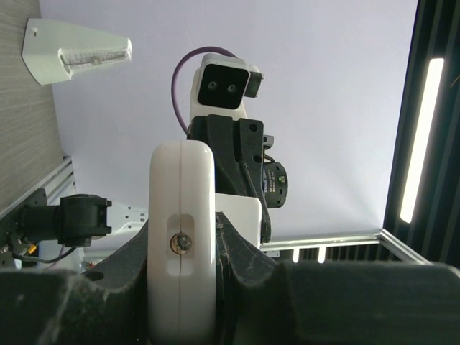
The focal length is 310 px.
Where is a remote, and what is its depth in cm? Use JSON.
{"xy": [181, 215], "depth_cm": 7.9}
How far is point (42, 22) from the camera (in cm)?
61.6
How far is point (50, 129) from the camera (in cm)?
71.1
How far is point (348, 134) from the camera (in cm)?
88.2
